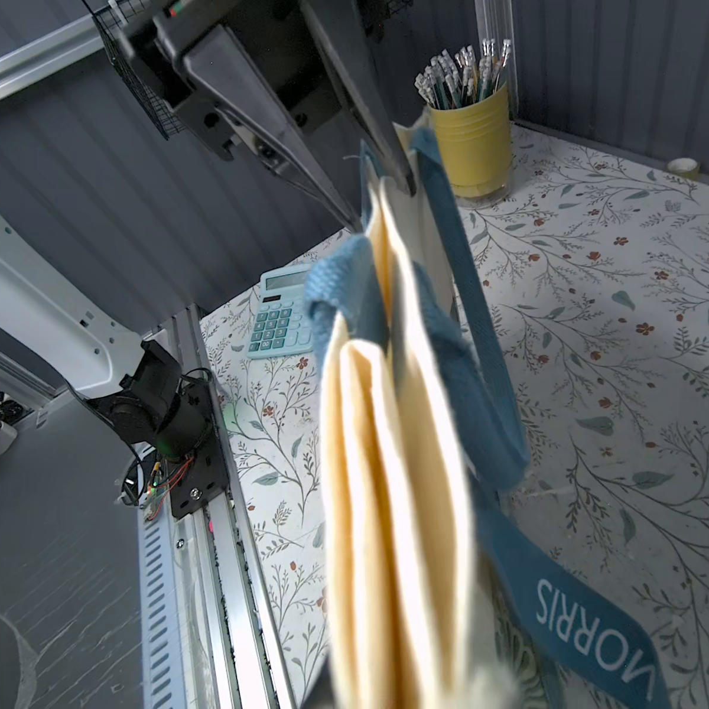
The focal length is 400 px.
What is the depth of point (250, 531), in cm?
43.4
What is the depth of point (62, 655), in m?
0.409
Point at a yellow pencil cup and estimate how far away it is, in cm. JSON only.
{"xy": [474, 129], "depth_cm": 55.2}
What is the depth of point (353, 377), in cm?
6.9
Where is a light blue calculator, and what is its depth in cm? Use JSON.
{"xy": [281, 328], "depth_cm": 59.4}
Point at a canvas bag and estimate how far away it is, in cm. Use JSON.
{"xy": [403, 666], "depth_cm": 5.1}
